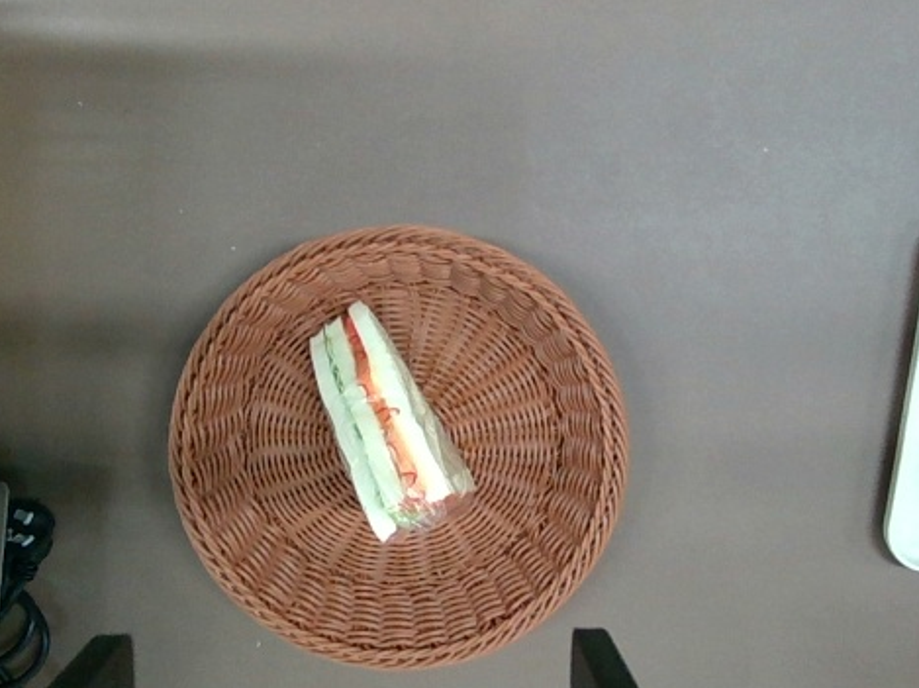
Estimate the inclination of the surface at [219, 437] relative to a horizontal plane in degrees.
59 degrees
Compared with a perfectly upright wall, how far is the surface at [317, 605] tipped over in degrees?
35 degrees
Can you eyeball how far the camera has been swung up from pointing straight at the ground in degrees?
8 degrees
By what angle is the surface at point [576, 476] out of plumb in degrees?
31 degrees
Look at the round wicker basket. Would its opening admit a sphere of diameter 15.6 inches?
no
